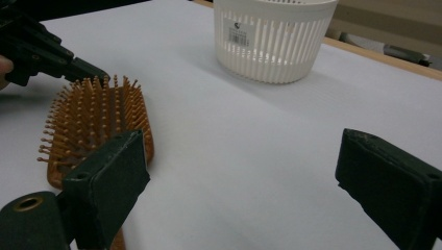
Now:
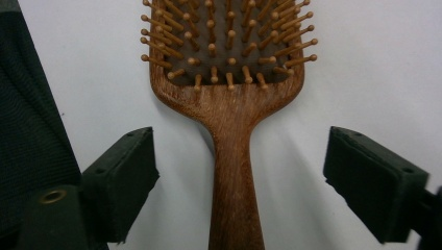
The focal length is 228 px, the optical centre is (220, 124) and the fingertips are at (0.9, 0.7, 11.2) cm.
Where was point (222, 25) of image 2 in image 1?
[94, 138]
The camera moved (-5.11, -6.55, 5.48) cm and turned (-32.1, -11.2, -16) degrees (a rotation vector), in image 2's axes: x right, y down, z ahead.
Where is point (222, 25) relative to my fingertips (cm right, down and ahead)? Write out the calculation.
Match in image 1: (94, 138)
Lens distortion: small
With the camera's turn undone = (94, 138) rotated by (32.1, 11.2, 16) degrees = (152, -29)
Disparity in x = 152 - 222 = -70 px
Pixels from centre = 152 - 220 = -68 px
Depth = (focal length · move right - pixels from centre · move ahead) / disparity = (228 · (-5.11) - (-68) · 5.48) / (-70) = (-1165.08 - (-372.64)) / (-70) = -792.44 / (-70) = 11.3 cm
Right of the camera = (x - centre x) · depth / focal length = (222 - 220) · 11.3 / 228 = 0.1 cm
Down from the camera = (y - centre y) · depth / focal length = (25 - 124) · 11.3 / 228 = -4.9 cm
From the fingertips = (right, down, depth) - fingertips = (0.1, -4.9, 11.3) - (0.9, 0.7, 11.2) = (-0.8, -5.6, 0.1) cm
If I closed now, would that point be between the fingertips? no
